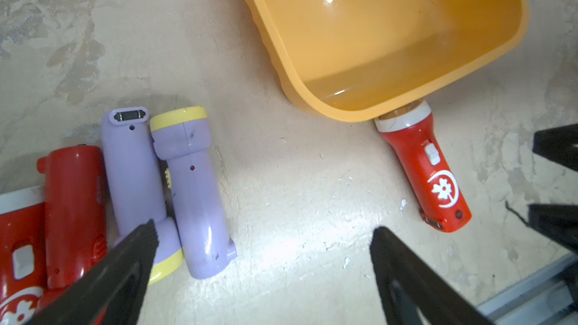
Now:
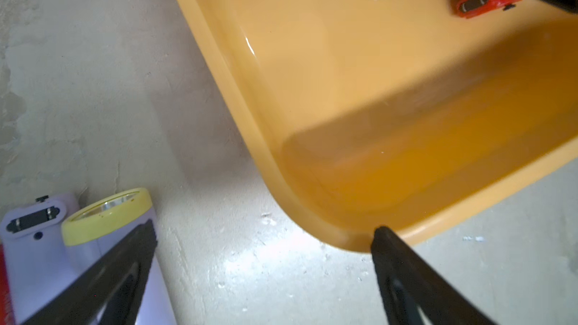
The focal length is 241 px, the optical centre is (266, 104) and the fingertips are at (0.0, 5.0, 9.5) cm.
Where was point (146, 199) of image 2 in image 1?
[204, 112]
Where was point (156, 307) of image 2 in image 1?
[209, 191]
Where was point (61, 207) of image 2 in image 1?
[146, 112]
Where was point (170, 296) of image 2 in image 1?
[216, 189]
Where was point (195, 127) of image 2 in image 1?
[233, 73]
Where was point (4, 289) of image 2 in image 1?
[97, 171]
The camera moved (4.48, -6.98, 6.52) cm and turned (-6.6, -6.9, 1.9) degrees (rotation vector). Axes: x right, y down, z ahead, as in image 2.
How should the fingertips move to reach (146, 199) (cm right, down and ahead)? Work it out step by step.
Match in image 1: (204, 112)
Lens distortion: small
Corrected for the turn = (204, 112) rotated by (6.6, 6.9, -1.9) degrees = (234, 86)
Shift in y = 86 - 199 = -113 px
Pixels from centre = 86 - 104 = -18 px
Depth = (focal length * move down - pixels from centre * move ahead) / shift = (241 * (-6.98) - (-18) * 6.52) / (-113) = (-1682.18 - (-117.36)) / (-113) = -1564.82 / (-113) = 13.8 cm
Right of the camera ≈ -6.9 cm
Down from the camera ≈ 5.1 cm
Offset = (right, down, depth) - fingertips = (-6.9, 5.1, 13.8) - (0.0, 5.0, 9.5) = (-6.9, 0.1, 4.3) cm
If I closed now, would that point be between the fingertips? no
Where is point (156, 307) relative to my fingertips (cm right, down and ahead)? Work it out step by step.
Match in image 1: (209, 191)
Lens distortion: small
Corrected for the turn = (209, 191) rotated by (6.6, 6.9, -1.9) degrees = (243, 161)
Shift in y = 161 - 307 = -146 px
Pixels from centre = 161 - 104 = 57 px
Depth = (focal length * move down - pixels from centre * move ahead) / shift = (241 * (-6.98) - 57 * 6.52) / (-146) = (-1682.18 - 371.64) / (-146) = -2053.82 / (-146) = 14.1 cm
Right of the camera ≈ -6.4 cm
Down from the camera ≈ 11.2 cm
Offset = (right, down, depth) - fingertips = (-6.4, 11.2, 14.1) - (0.0, 5.0, 9.5) = (-6.4, 6.2, 4.6) cm
If I closed now, would that point be between the fingertips? no
